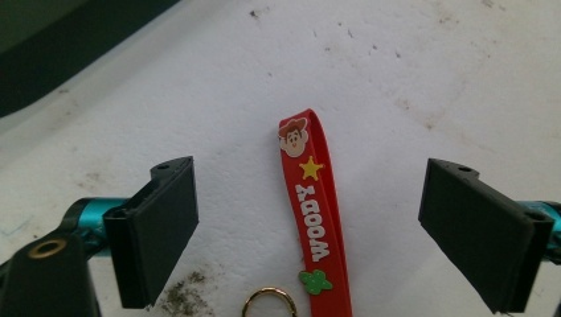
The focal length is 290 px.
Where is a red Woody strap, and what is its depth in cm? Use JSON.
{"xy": [304, 153], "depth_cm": 12.6}
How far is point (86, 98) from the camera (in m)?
0.153
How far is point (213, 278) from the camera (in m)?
0.127
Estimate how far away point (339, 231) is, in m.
0.125
